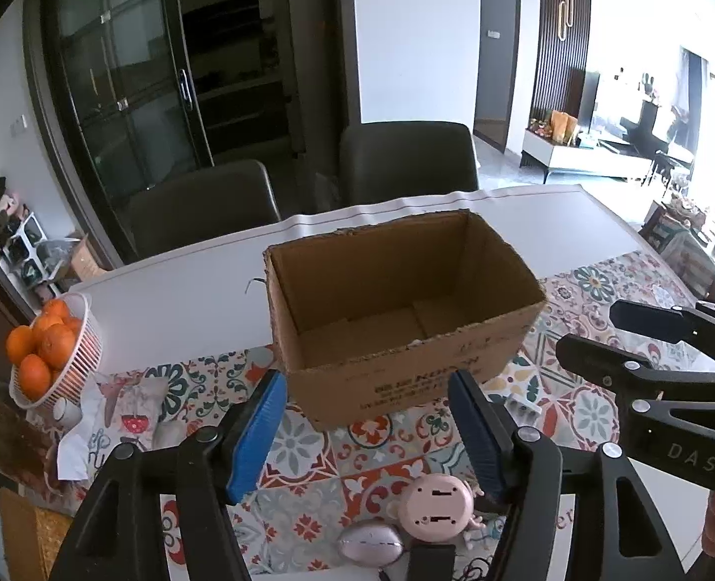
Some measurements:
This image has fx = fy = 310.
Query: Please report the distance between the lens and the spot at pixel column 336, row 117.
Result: It's about 137.2 cm away.
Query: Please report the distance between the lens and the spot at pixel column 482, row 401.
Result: It's about 9.0 cm away.
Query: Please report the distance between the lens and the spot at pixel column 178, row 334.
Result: It's about 42.0 cm away.
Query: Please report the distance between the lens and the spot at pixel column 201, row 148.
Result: It's about 120.9 cm away.
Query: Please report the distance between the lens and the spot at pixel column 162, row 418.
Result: It's about 32.3 cm away.
